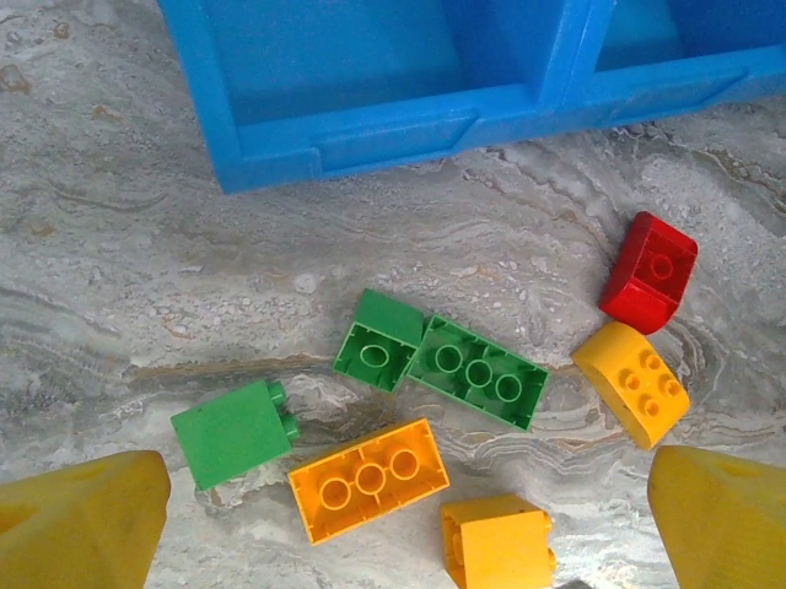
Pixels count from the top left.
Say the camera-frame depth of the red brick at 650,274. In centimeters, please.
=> 25cm
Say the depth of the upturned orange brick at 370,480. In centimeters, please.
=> 21cm
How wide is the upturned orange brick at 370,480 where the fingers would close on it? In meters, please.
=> 0.03m
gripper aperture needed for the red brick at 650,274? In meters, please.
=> 0.04m
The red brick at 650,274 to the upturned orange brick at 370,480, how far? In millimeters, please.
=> 177mm
